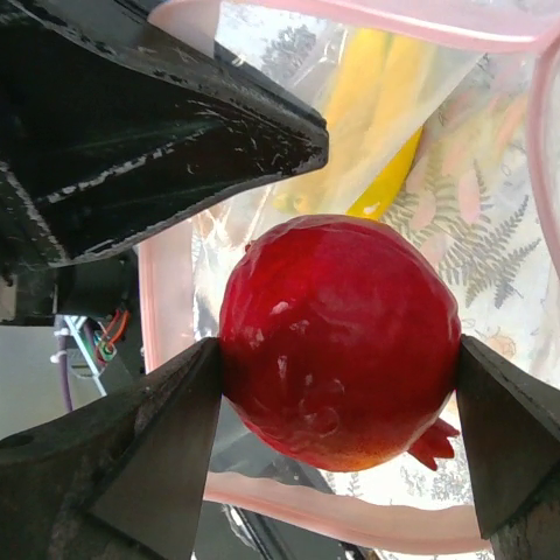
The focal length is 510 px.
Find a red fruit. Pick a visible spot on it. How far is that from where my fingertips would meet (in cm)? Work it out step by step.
Where the fingertips would meet: at (338, 347), depth ≈ 14.9 cm
Red fruit: at (341, 320), depth ≈ 12.1 cm
Ahead = object depth − fingertip depth = 12.1 − 14.9 = -2.8 cm
Right of the fingertips ≈ 0.1 cm
Down from the fingertips ≈ -1.0 cm
Straight-line distance = √(ahead² + right² + down²) = √((-2.8)² + 0.1² + (-1.0)²) = 3.0 cm
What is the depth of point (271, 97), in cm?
13.3
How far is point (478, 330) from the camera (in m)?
0.319
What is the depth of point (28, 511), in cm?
5.6
